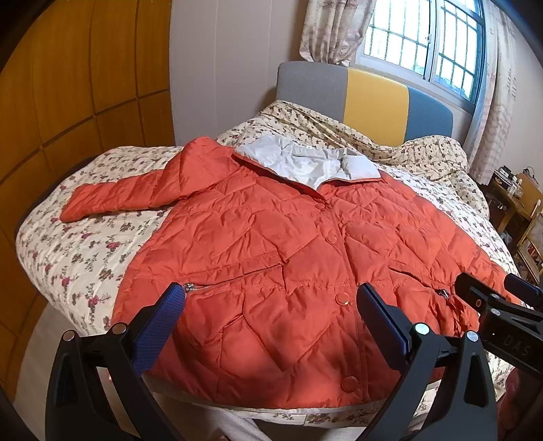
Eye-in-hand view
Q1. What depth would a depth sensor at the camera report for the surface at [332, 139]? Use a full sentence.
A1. The camera's distance to the surface at [332, 139] comes out to 100.6 cm.

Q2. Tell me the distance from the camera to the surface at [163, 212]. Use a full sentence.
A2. Along the camera's viewing axis, the surface at [163, 212] is 36.8 cm out.

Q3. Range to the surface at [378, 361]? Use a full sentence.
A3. The distance from the camera to the surface at [378, 361] is 16.5 cm.

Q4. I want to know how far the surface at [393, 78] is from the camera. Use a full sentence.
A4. The estimated depth of the surface at [393, 78] from the camera is 91.0 cm.

